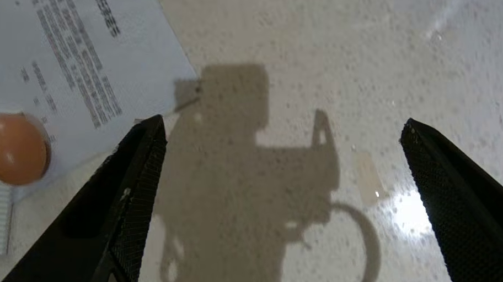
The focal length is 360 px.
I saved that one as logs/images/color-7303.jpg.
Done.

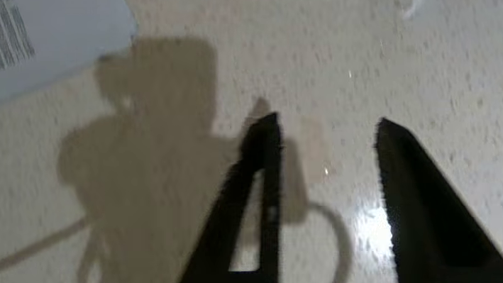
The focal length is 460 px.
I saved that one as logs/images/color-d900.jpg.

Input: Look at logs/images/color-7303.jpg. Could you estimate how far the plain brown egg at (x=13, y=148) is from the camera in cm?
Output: Maybe 27.1 centimetres.
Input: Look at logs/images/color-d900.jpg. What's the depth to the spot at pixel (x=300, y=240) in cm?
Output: Estimated at 29.9 centimetres.
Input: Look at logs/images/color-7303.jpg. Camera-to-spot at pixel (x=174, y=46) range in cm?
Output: Depth: 28.1 centimetres.
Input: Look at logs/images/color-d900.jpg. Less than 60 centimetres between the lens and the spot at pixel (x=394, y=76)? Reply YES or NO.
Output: YES
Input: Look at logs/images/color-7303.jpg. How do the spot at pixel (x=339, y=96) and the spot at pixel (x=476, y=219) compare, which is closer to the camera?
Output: The spot at pixel (x=476, y=219) is nearer the lens.
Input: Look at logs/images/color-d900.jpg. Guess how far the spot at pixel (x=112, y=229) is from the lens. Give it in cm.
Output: Estimated at 31.0 centimetres.
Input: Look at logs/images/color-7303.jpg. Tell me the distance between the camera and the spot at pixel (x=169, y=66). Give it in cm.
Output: Looks like 28.1 centimetres.
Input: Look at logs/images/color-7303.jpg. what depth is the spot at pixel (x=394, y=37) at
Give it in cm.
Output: I'd say 25.2 centimetres.
